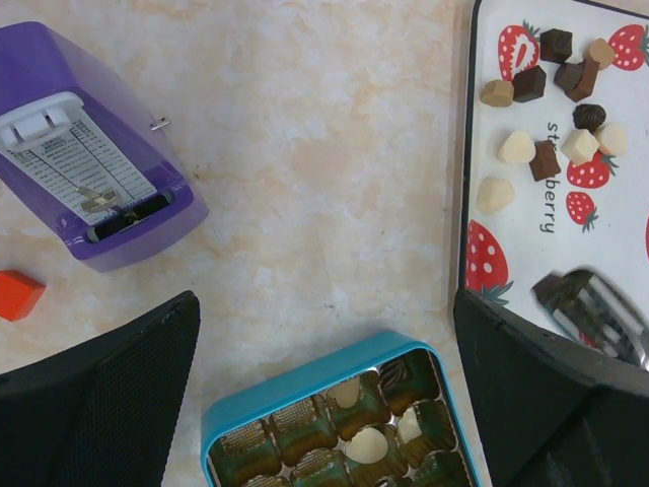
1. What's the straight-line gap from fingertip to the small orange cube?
Approximately 9.6 inches
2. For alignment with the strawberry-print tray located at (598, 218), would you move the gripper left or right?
Right
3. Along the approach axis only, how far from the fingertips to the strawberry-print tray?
Approximately 8.7 inches
